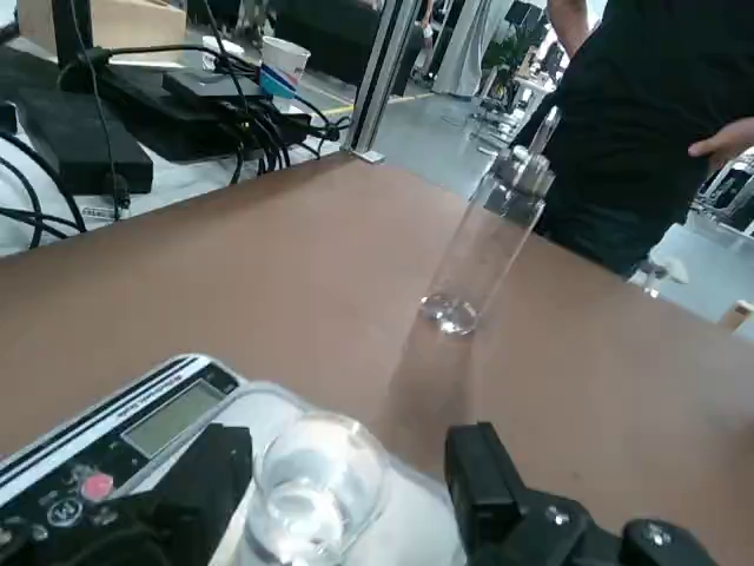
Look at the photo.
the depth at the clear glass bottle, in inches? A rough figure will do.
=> Around 15 in.
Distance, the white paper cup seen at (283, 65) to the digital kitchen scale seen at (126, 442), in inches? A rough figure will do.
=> Around 23 in.
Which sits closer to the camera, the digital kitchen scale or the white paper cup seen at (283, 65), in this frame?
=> The digital kitchen scale.
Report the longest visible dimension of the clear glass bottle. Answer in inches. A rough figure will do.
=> Around 8 in.
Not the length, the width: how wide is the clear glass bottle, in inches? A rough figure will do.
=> Around 2 in.
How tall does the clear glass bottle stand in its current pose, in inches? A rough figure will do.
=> Around 7 in.
